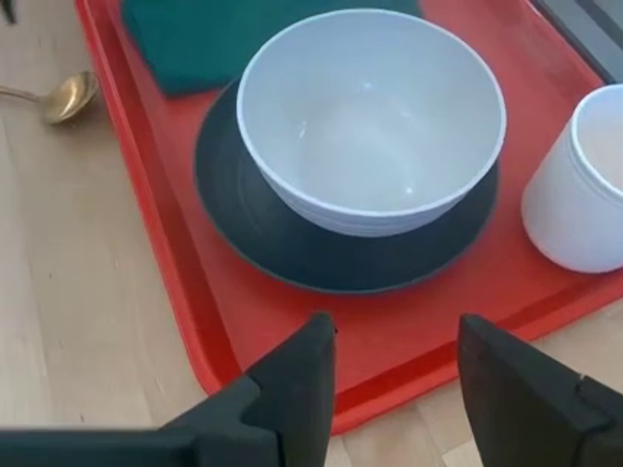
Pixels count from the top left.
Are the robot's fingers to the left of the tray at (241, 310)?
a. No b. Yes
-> a. No
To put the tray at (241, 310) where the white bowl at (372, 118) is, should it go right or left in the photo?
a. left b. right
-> b. right
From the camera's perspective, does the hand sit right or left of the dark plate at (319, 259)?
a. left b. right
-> b. right
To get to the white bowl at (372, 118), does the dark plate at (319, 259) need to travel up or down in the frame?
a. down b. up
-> b. up
